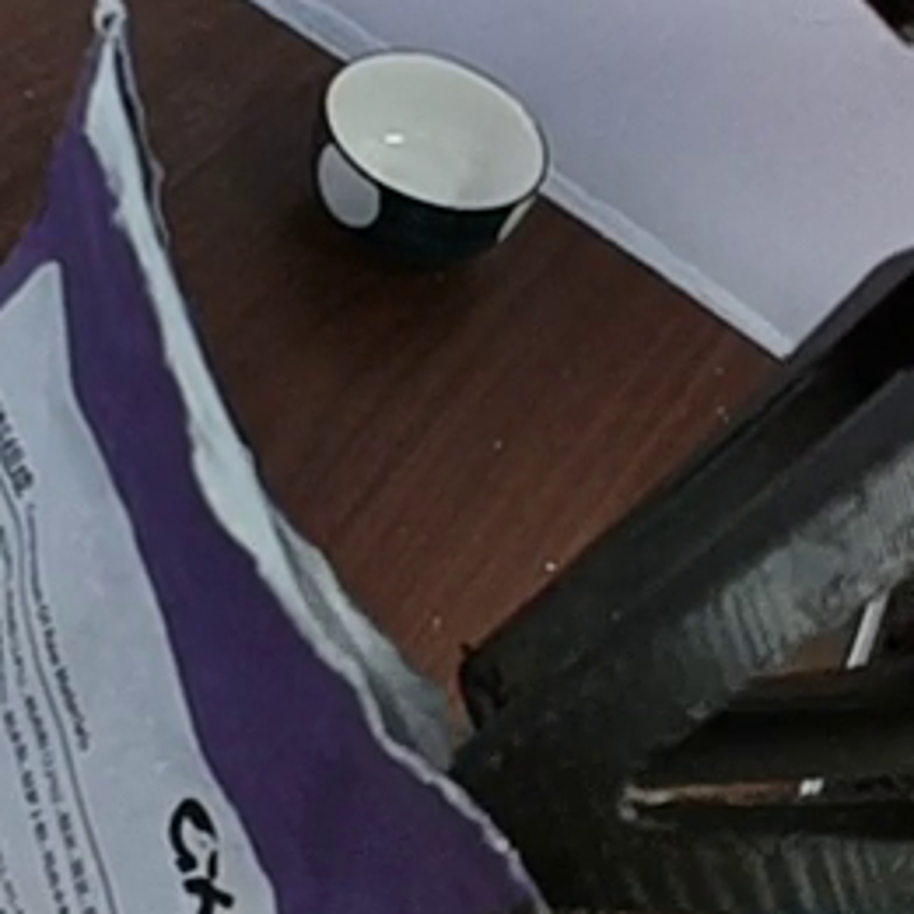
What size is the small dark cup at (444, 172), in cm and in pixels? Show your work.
Real size ≈ 10.6 cm
Edges: (323, 112), (524, 212)
Size in the image = sqrt((524 - 323)^2 + (212 - 112)^2) = 225 px
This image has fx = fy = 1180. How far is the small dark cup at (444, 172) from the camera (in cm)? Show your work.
Distance = focal length * real size / size in the image = 1180 * 10.6 / 225 = 55.6 cm
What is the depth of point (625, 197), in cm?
71.3
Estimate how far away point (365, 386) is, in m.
0.525
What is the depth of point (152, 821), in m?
0.119
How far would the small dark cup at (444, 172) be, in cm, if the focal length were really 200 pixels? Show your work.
Distance = focal length * real size / size in the image = 200 * 10.6 / 225 = 9.4 cm
